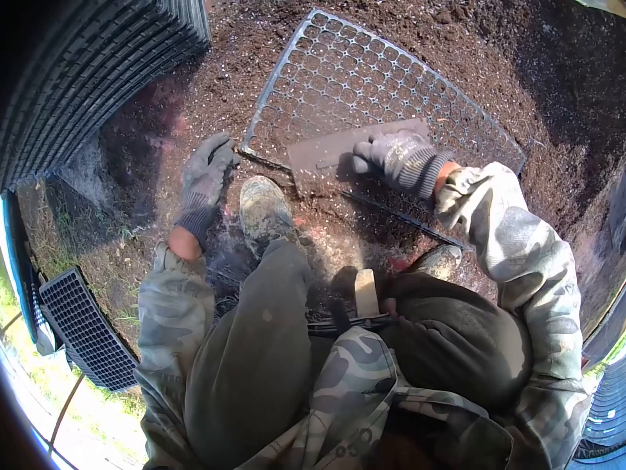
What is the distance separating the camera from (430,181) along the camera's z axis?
24.7 cm

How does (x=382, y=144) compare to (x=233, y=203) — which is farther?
(x=233, y=203)

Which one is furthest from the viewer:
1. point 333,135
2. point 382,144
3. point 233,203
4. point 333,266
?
point 333,266

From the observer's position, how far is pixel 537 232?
0.557ft

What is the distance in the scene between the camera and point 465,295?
245mm

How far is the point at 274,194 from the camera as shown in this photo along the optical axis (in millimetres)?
404

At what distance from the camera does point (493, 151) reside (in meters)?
0.36

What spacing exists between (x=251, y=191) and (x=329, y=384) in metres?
0.32

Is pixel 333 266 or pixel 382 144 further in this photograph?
pixel 333 266

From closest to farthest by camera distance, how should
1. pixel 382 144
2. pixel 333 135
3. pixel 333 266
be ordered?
pixel 382 144 → pixel 333 135 → pixel 333 266

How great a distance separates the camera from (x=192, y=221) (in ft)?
0.93

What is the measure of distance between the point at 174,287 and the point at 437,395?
12.15 inches

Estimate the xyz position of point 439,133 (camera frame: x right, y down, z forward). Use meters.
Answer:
(0.215, -0.179, 0.349)

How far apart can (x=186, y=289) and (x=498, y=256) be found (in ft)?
1.25

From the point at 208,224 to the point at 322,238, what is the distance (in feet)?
0.79

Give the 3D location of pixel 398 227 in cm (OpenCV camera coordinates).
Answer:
(16.7, -1.5, 45.1)

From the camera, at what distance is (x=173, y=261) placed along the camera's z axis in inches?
10.48

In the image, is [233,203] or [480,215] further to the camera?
[233,203]

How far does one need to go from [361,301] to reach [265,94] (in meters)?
0.38

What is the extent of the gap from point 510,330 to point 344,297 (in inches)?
15.99

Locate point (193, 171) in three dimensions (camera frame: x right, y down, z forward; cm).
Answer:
(-16.3, -8.4, 28.9)

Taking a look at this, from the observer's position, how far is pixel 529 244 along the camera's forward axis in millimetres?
175

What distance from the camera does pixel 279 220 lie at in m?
0.42
